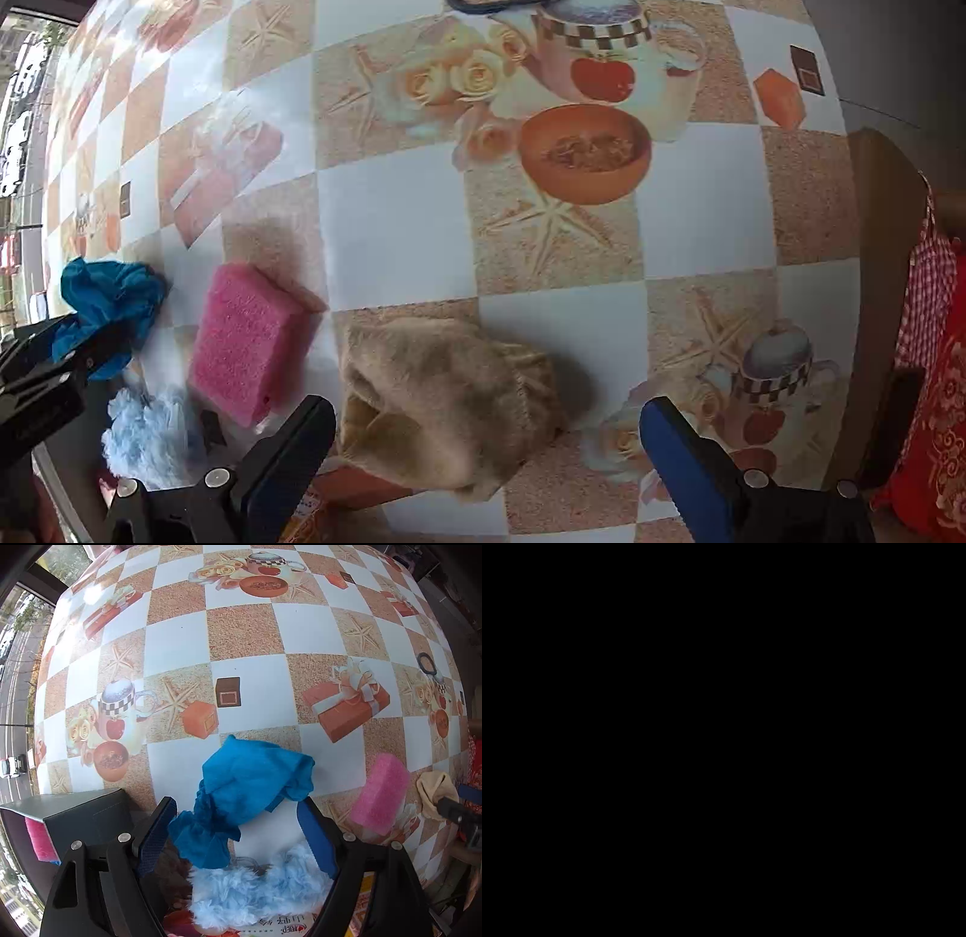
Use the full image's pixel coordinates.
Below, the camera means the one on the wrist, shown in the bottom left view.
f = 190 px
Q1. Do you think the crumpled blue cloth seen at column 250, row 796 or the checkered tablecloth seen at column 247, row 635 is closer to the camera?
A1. crumpled blue cloth

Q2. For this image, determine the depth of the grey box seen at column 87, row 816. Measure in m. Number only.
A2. 0.099

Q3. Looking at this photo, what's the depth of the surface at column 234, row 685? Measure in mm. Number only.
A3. 146

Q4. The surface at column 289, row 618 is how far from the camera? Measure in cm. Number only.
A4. 14.0

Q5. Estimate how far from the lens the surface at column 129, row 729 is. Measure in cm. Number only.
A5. 15.3

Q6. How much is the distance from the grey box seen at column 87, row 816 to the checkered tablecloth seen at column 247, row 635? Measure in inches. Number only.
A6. 7.9

